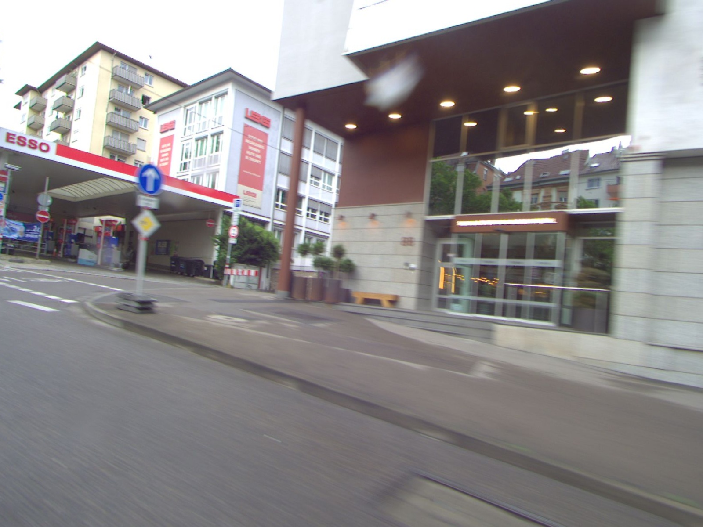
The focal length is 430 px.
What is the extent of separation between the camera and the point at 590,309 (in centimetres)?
974

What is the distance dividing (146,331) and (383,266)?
32.5 ft

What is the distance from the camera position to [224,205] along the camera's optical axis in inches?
1254

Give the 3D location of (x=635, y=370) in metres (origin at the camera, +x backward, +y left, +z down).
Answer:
(-8.80, -5.66, 2.06)

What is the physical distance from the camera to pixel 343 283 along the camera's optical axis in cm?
1659

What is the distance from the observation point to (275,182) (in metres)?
39.3

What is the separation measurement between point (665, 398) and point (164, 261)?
39441mm

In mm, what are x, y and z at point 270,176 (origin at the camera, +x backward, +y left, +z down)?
(-38931, 7295, -7539)

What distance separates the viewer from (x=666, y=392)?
7.22 meters

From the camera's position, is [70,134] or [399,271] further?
[70,134]

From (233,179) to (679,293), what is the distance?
32363mm

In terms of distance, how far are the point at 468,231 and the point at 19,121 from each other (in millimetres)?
80053

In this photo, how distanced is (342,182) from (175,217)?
26571 millimetres

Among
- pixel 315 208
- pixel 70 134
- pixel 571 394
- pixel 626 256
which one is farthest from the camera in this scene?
pixel 70 134

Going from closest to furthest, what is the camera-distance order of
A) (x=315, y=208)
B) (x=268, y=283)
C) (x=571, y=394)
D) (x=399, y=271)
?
(x=571, y=394), (x=399, y=271), (x=268, y=283), (x=315, y=208)

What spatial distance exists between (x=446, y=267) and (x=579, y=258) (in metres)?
4.21

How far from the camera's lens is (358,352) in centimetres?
737

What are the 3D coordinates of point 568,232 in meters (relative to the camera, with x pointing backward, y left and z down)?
(-12.33, -6.03, -0.81)

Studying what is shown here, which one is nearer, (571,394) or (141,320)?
(571,394)

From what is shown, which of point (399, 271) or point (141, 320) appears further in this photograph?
point (399, 271)

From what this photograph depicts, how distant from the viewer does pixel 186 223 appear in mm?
37503

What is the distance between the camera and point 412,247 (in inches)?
595

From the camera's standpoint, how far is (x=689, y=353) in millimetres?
8429
